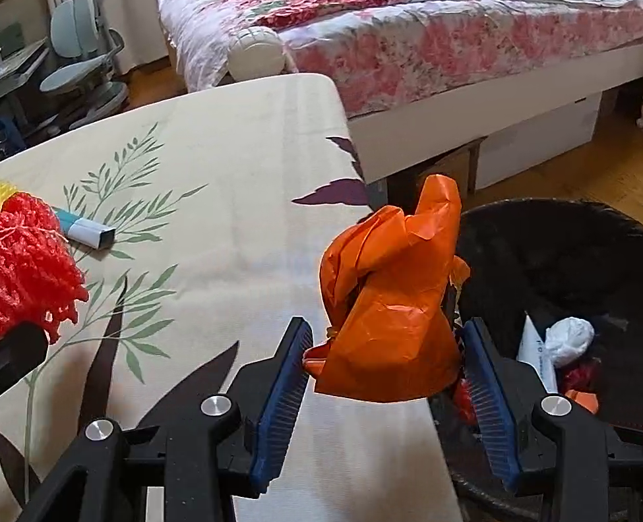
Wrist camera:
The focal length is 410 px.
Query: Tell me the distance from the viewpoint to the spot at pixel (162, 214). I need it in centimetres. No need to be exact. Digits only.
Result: 26
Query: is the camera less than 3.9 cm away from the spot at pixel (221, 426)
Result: No.
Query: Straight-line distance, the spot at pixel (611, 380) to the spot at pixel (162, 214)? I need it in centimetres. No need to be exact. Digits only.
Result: 38
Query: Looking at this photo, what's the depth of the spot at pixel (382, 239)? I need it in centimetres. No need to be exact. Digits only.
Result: 10
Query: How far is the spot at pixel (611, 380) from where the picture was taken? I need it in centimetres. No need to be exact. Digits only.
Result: 27
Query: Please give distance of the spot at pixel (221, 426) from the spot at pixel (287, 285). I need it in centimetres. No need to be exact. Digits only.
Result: 14
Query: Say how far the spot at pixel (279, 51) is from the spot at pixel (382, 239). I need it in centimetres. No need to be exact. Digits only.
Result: 55
